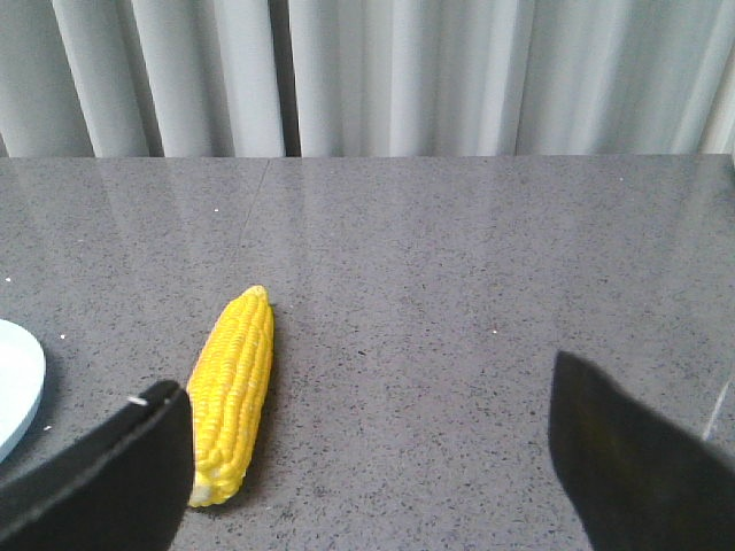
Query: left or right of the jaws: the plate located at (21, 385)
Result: Left
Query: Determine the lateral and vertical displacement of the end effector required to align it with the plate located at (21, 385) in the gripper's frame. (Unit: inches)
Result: Left: 9.3 inches; down: 5.6 inches
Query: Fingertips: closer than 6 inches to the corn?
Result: No
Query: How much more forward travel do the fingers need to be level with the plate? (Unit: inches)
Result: 9.2 inches
